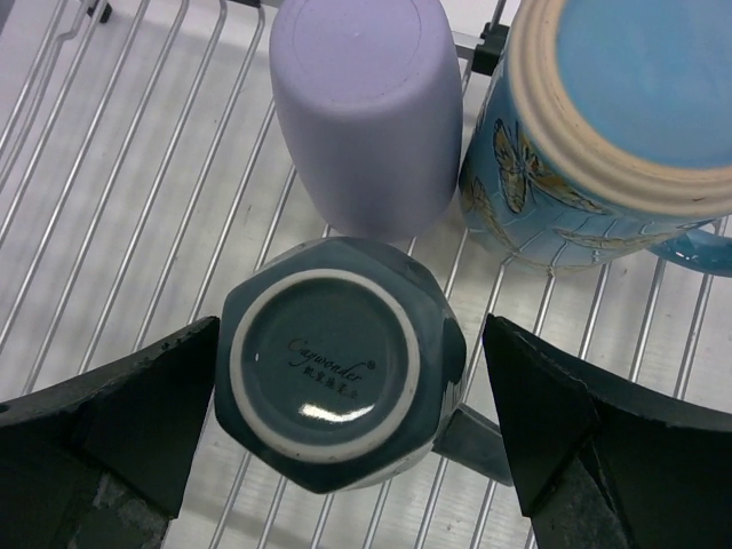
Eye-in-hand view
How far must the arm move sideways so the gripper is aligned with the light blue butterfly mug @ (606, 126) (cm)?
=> 6.5 centimetres to the right
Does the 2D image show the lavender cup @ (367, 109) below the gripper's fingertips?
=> Nope
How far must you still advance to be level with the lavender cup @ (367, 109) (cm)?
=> Roughly 3.6 centimetres
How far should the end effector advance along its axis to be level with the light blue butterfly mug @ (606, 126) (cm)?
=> Roughly 1.7 centimetres
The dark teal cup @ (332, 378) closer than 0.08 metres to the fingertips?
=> Yep
